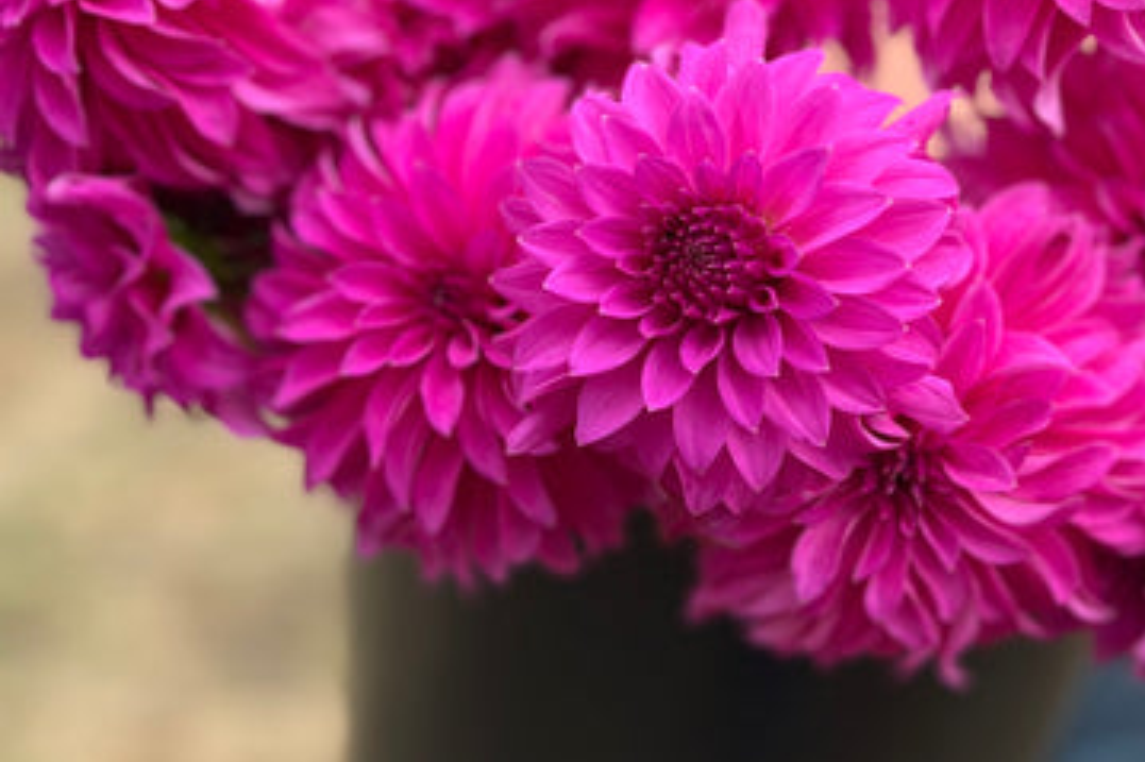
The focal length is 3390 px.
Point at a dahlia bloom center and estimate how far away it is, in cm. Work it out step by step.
Position in the image: (716, 263)
Edges: (649, 247), (783, 272)
Apparent size = sqrt((783 - 649)^2 + (272 - 247)^2) = 136 px
True size: about 3.2 cm
Depth = focal length * true size / apparent size = 3390 * 3.2 / 136 = 79.8 cm
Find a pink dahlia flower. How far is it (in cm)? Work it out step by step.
Position in the image: (422, 342)
Edges: (390, 119), (460, 578)
Apparent size = sqrt((460 - 390)^2 + (578 - 119)^2) = 464 px
True size: about 12.1 cm
Depth = focal length * true size / apparent size = 3390 * 12.1 / 464 = 88.4 cm
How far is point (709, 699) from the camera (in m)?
1.051
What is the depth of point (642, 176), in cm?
80.8
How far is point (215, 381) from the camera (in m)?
0.909
